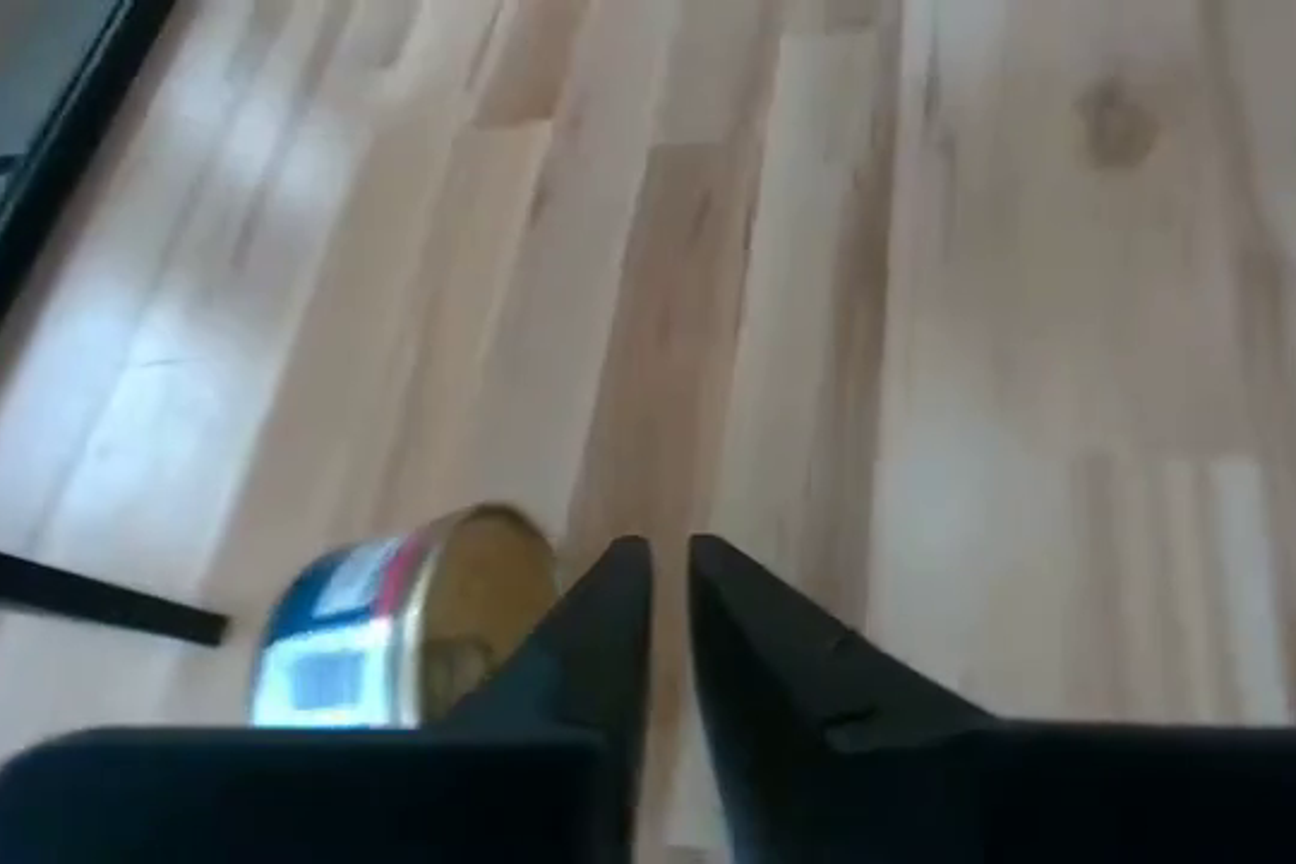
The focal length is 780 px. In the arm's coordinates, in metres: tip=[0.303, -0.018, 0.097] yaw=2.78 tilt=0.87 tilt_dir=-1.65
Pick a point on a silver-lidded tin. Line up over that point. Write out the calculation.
Silver-lidded tin: at (416, 608)
Going straight down, the gripper lands at: (779, 694)
Offset right in the picture ≈ -0.062 m
Offset up in the picture ≈ 0.009 m
Picture right, in the arm's axes = (cos(yaw), sin(yaw)) = (cos(2.78), sin(2.78)) = (-0.935, 0.354)
Picture up, in the arm's axes = (-sin(yaw), cos(yaw)) = (-0.354, -0.935)
Move = offset right * picture right + offset up * picture up = -0.062 * (-0.935, 0.354) + 0.009 * (-0.354, -0.935) = (0.055, -0.030) m
Goal = tip + move = (0.303, -0.018) + (0.055, -0.030) = (0.358, -0.048) m
Length of the move = sqrt(0.055^2 + (-0.030)^2) = 0.063 m
Lined up already (within 0.02 m)? 0.063 >= 0.02, so no
